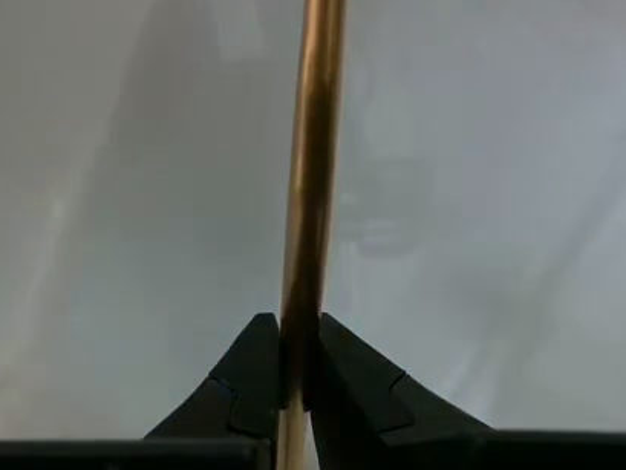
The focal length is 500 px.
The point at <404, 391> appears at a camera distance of 7.1 centimetres.
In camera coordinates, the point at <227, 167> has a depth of 13.4 centimetres.
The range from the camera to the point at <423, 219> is 14.5 centimetres.
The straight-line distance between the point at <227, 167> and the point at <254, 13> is 3.9 centimetres.
